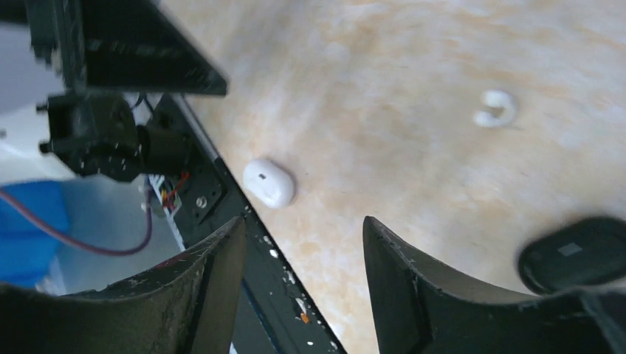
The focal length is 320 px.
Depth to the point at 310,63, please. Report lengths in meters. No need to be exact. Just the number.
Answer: 0.33
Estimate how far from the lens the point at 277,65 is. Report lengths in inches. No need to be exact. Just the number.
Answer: 14
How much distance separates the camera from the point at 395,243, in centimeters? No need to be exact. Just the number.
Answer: 11
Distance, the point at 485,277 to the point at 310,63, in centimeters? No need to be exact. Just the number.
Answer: 25
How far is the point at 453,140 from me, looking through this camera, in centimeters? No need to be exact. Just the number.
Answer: 25
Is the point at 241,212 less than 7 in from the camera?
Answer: No
